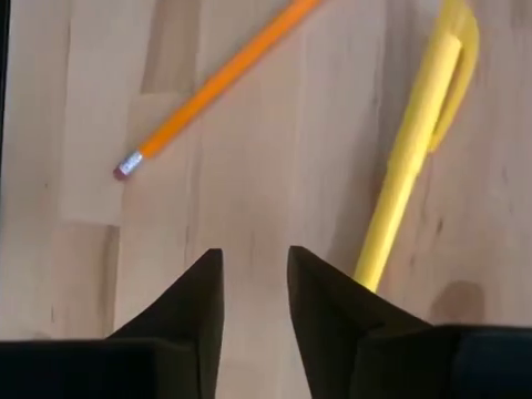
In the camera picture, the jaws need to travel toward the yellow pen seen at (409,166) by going up.
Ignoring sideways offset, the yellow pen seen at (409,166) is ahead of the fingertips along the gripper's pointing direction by 3.2cm.
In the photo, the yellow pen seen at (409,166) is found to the right of the gripper.
